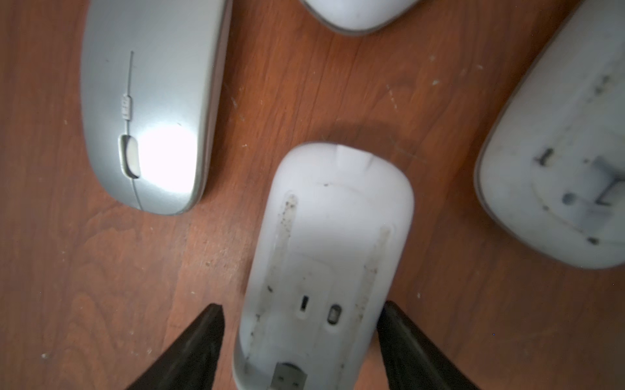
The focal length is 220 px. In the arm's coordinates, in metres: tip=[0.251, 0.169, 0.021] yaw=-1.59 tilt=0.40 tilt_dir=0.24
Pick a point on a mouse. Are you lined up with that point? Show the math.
Mouse: pixel (153, 56)
Spot straight below the gripper: (303, 316)
Offset right in the picture ≈ -0.061 m
Offset up in the picture ≈ 0.102 m
Picture right, in the arm's axes = (cos(yaw), sin(yaw)) = (cos(-1.59), sin(-1.59)) = (-0.019, -1.000)
Picture up, in the arm's axes = (-sin(yaw), cos(yaw)) = (1.000, -0.019)
Move = offset right × picture right + offset up × picture up = -0.061 × (-0.019, -1.000) + 0.102 × (1.000, -0.019) = (0.103, 0.059) m
Target = tip + move = (0.251, 0.169) + (0.103, 0.059) = (0.354, 0.228) m
Length of the move = √(0.103² + 0.059²) = 0.119 m
Lined up (within 0.02 m)? 0.119 ≥ 0.02, so no
